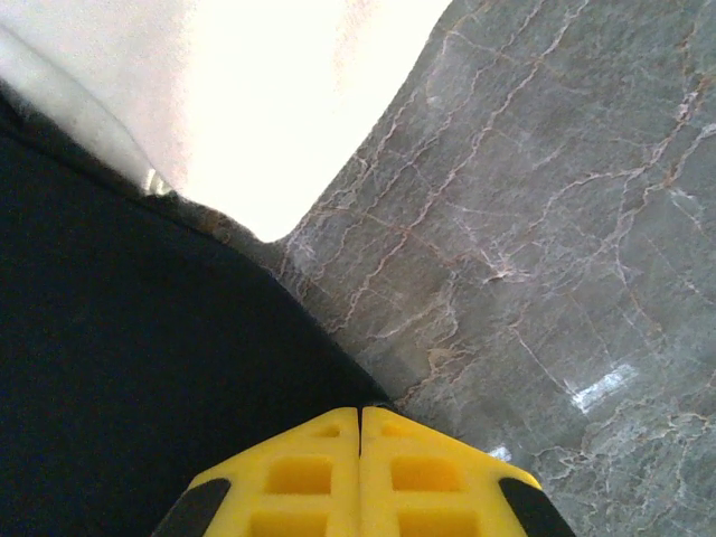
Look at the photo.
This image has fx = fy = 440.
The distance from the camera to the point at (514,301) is 4 inches.
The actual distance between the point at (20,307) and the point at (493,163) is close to 5 inches.
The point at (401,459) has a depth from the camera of 3 inches.
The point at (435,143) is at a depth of 4 inches.
